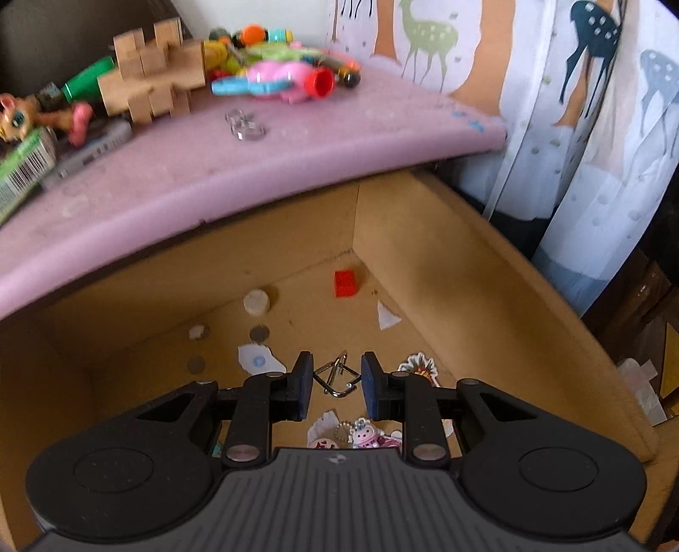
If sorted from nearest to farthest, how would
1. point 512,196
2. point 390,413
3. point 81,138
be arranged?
point 390,413 → point 81,138 → point 512,196

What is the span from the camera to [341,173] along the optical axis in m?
0.153

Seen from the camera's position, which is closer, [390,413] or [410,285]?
[390,413]

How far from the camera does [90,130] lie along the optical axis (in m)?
0.150

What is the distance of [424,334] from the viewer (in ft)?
0.981

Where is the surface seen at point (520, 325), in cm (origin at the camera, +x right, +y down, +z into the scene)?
(12.0, 2.6, 18.5)

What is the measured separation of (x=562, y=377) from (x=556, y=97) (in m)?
0.216

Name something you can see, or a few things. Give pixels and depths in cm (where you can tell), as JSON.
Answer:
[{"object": "red brick", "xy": [346, 283], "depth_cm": 32.4}, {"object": "small metal wire puzzle", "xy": [336, 379]}, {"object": "wooden puzzle", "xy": [153, 77], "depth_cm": 14.2}, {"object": "charm", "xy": [365, 435], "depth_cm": 24.1}, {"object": "white disc", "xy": [256, 302], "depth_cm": 30.9}, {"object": "open tan drawer", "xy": [446, 272], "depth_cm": 23.5}]

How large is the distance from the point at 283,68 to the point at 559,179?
263 mm

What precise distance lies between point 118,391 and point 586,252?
479 mm

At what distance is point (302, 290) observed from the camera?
0.329m

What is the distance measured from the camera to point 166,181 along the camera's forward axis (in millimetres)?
123

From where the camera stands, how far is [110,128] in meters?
0.152

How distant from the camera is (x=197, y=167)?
12.9 cm

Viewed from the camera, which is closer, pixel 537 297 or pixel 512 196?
pixel 537 297

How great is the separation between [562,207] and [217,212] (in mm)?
308

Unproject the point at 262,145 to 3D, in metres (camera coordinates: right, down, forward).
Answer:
(-0.037, -0.069, 0.143)

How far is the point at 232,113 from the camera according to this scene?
166mm
